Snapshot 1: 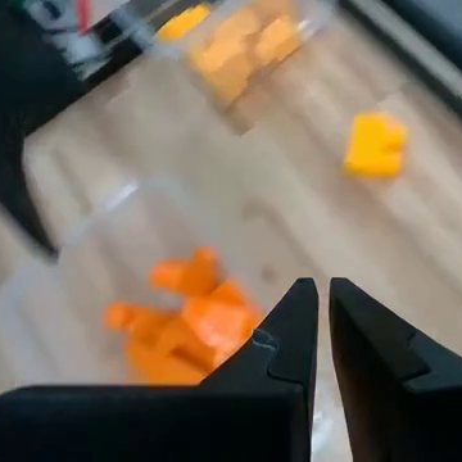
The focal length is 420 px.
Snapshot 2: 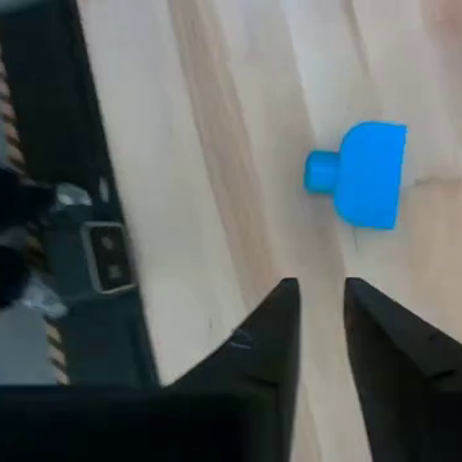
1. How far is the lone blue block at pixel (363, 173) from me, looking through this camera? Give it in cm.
24.9 cm.
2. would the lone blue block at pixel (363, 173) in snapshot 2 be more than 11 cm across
No.
